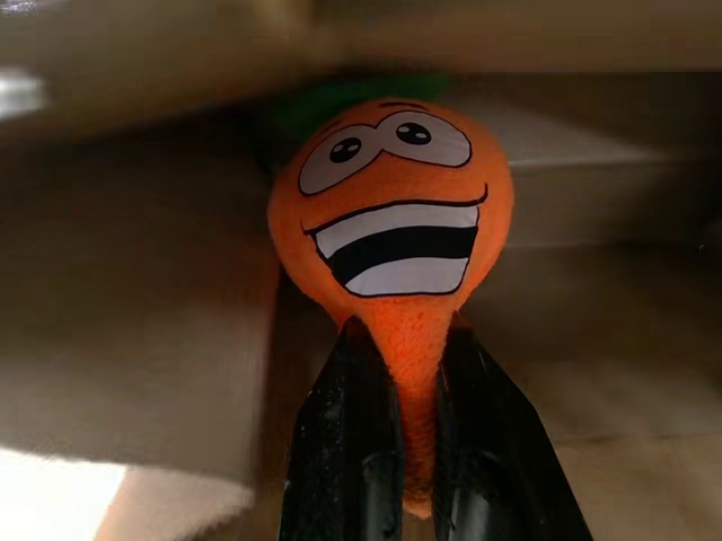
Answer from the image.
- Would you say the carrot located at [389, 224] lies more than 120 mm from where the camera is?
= Nope.
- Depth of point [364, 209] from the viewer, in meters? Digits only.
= 0.089
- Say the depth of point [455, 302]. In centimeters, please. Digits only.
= 8.5
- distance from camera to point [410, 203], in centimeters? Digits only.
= 8.7
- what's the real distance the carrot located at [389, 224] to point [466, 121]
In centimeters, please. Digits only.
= 3.9
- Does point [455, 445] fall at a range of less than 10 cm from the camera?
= Yep.
